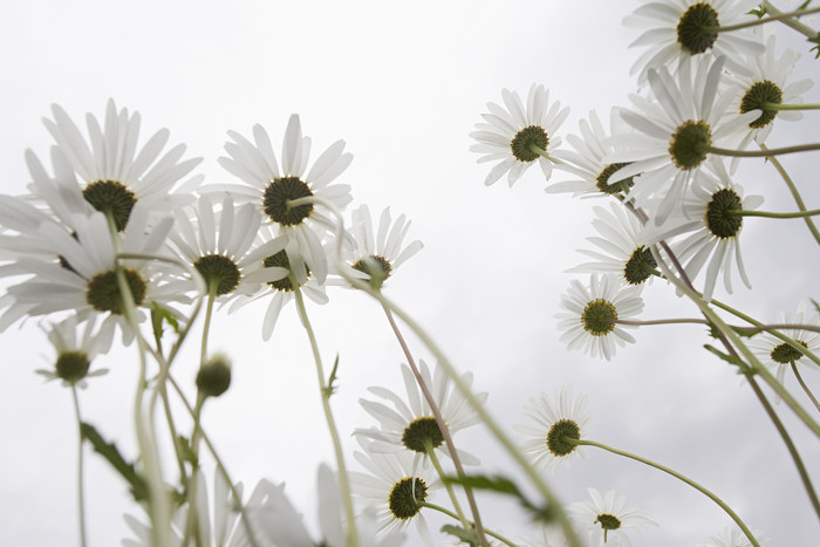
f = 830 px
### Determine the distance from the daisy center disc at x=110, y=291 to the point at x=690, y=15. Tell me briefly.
Looks like 227mm.

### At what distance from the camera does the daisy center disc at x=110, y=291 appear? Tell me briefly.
Roughly 242mm from the viewpoint.

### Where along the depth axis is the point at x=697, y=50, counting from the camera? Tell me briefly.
313mm.

